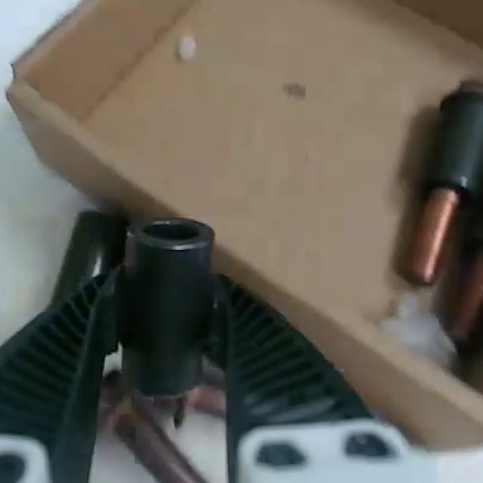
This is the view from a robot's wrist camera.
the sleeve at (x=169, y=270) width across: 21 mm.
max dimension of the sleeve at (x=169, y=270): 40 mm.
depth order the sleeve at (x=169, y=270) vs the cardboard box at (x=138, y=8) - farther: The cardboard box.
